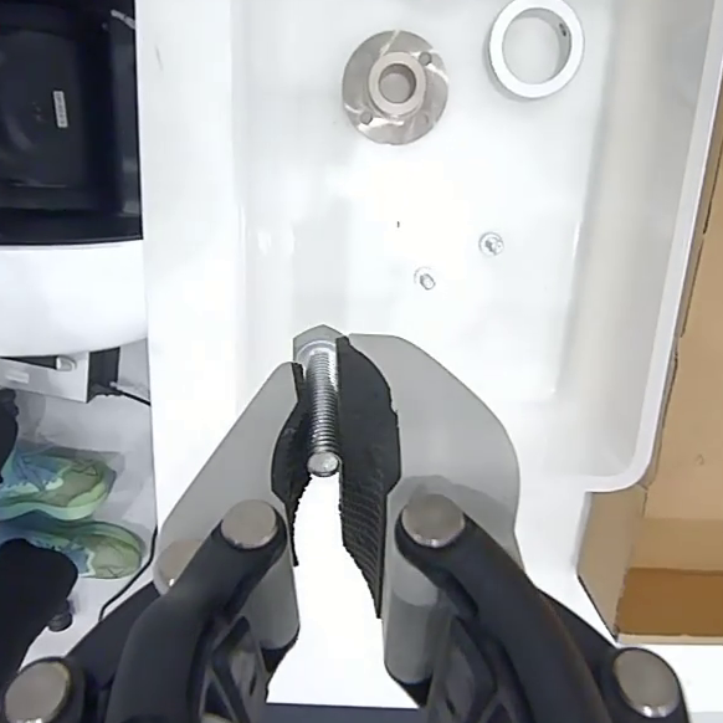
open gripper how much for the metal flanged hub? Roughly is fine.
=> about 57 mm
Which of the metal flanged hub or the white tray is the shorter distance from the camera?
=> the white tray
Please estimate how far the metal flanged hub seen at (x=394, y=86) lies from the white tray seen at (x=677, y=155). Roughly is fine.
=> about 143 mm
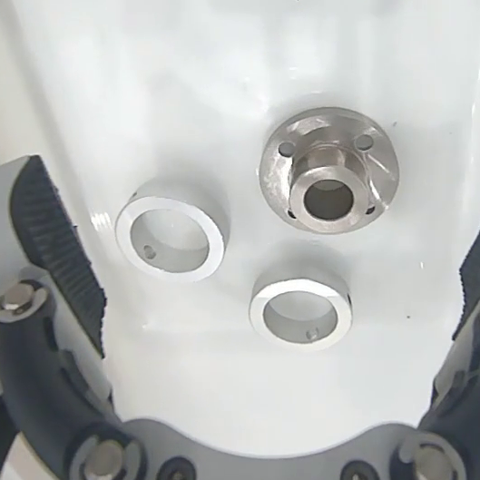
open gripper how much for the flanged hub? Roughly is fine.
=> about 55 mm
